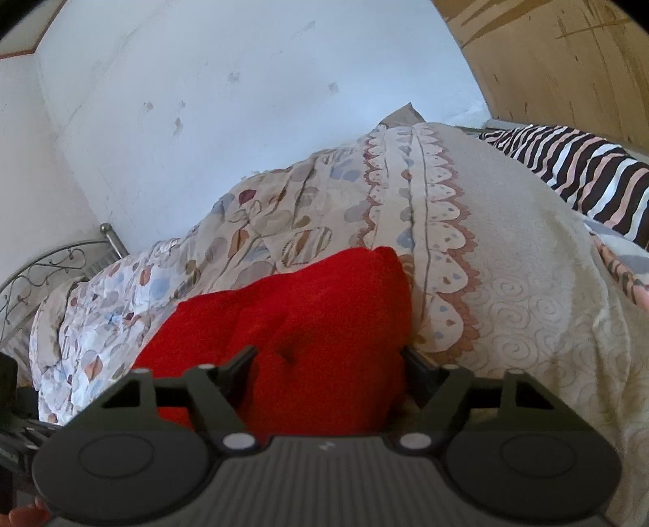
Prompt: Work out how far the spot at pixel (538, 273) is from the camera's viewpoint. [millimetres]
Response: About 173 mm

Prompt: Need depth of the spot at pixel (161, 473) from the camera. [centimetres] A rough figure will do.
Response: About 4 cm

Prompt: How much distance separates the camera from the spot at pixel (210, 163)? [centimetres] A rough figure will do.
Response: About 141 cm

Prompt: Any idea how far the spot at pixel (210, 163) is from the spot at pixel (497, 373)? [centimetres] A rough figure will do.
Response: About 160 cm

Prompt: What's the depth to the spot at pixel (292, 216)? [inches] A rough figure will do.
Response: About 20 in

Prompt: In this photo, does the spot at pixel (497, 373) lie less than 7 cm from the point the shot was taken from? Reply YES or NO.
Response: NO

